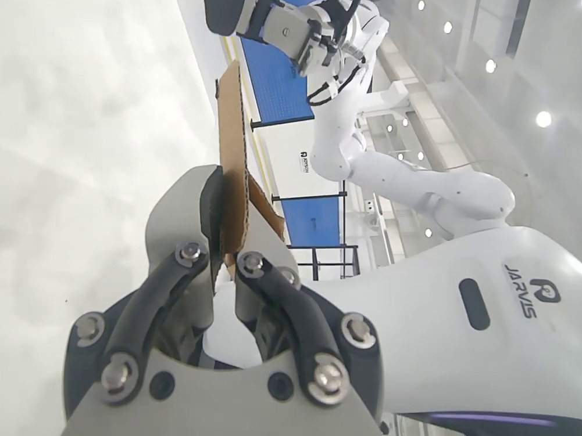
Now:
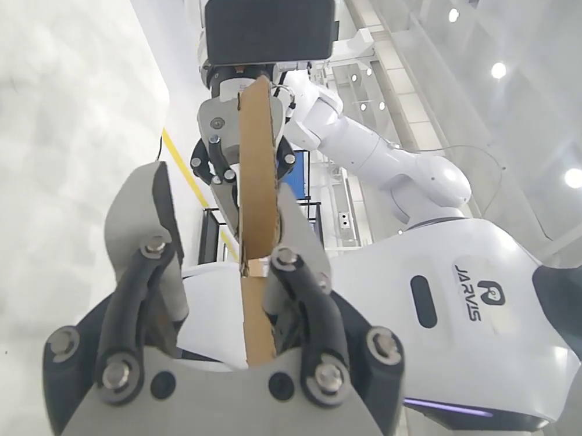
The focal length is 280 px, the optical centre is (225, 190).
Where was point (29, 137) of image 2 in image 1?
[107, 120]
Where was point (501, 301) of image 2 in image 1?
[556, 298]
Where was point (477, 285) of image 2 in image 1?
[529, 283]
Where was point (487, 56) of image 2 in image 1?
[530, 104]
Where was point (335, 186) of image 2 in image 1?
[373, 237]
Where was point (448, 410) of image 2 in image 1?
[507, 422]
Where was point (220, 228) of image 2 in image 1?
hidden
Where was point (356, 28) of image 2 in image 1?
[389, 81]
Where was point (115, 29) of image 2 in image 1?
[177, 54]
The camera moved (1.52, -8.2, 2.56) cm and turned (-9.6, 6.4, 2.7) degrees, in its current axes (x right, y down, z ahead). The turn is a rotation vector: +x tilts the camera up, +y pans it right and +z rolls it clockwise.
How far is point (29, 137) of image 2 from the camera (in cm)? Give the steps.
Match in image 1: (107, 120)
Lens distortion: too large to triangulate
Estimated depth ≈ 29.2 cm
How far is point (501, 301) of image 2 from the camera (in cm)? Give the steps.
Match in image 1: (556, 298)
Lens distortion: too large to triangulate
Estimated depth ≈ 32.2 cm
